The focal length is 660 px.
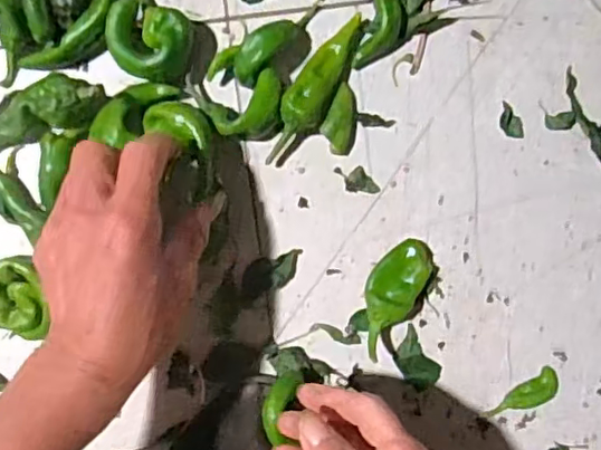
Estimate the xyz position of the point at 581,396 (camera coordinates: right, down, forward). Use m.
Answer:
(0.201, 0.123, 0.462)

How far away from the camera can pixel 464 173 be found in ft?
1.48

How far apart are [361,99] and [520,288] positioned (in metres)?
0.17

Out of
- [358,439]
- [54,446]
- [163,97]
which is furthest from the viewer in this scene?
[163,97]

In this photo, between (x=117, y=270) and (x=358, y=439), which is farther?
(x=358, y=439)

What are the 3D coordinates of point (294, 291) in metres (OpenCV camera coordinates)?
(-0.004, 0.046, 0.451)

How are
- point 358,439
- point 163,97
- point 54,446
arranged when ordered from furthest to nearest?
point 163,97 → point 358,439 → point 54,446

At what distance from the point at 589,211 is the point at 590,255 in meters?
0.03

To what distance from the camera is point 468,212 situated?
45.2cm

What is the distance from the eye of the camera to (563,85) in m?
0.45

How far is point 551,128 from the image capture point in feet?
1.48

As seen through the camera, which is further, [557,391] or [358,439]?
[557,391]

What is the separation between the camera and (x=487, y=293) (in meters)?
0.46

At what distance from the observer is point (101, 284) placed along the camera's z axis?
13.11 inches

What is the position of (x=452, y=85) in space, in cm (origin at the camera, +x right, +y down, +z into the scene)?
(10.1, -9.1, 44.8)

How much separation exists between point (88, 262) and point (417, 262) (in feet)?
0.69

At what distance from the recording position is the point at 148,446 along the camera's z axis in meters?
0.45

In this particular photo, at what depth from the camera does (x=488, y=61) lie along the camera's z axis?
0.45m

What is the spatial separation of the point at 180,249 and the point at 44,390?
10.1 centimetres

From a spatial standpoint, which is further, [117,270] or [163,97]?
[163,97]

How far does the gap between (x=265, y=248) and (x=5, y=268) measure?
0.542 feet

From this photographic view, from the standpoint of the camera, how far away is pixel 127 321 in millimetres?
333

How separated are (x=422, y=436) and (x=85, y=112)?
0.31 meters
